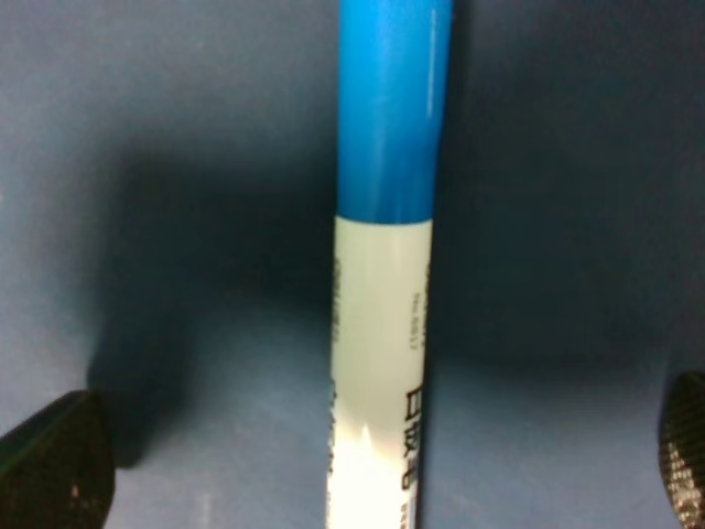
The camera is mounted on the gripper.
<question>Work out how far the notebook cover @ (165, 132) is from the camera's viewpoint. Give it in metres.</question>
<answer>approximately 0.116 m</answer>
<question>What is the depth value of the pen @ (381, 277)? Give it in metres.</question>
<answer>approximately 0.104 m</answer>
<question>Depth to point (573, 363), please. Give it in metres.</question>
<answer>approximately 0.124 m</answer>
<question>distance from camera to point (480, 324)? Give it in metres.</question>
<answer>approximately 0.123 m</answer>
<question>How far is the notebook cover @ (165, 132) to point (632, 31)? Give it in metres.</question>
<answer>approximately 0.079 m</answer>
